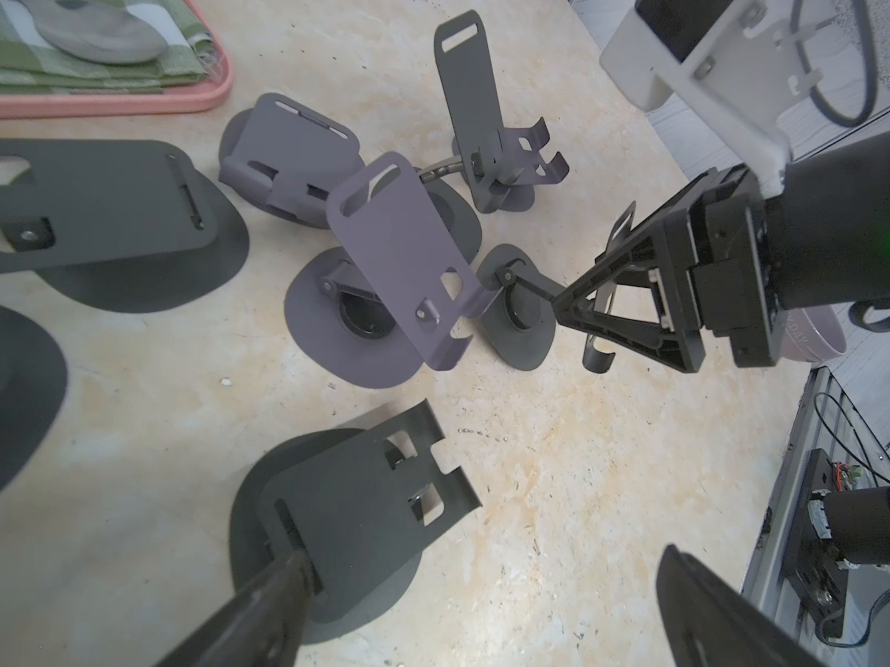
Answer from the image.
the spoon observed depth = 17.6 centimetres.
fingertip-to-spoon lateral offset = Left: 17.9 centimetres.
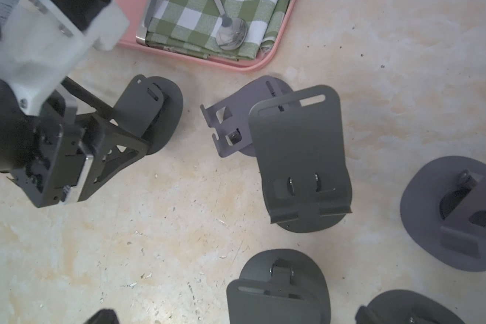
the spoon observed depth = 27.9 centimetres.
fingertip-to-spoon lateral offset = Left: 0.9 centimetres.
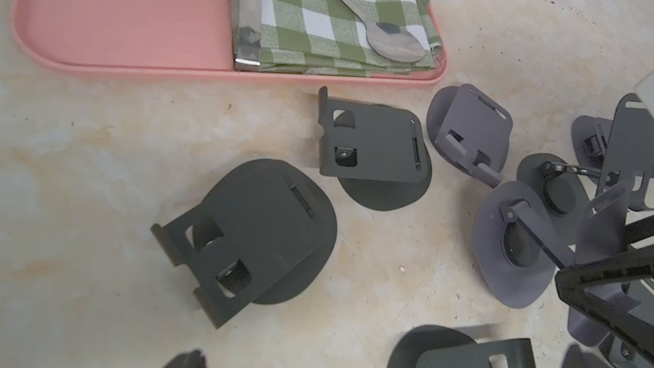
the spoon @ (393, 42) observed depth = 31.2 centimetres.
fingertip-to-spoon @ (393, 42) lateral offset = Right: 1.6 centimetres.
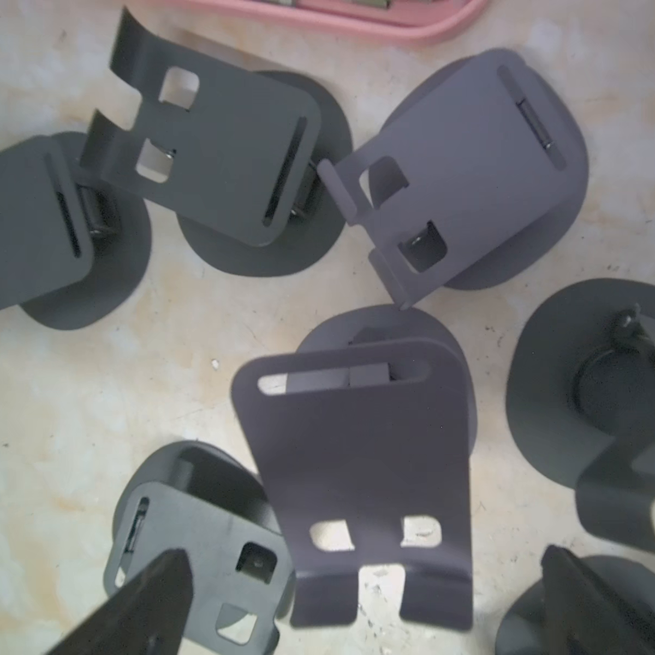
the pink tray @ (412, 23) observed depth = 14.7 centimetres.
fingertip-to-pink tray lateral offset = Right: 1.7 centimetres.
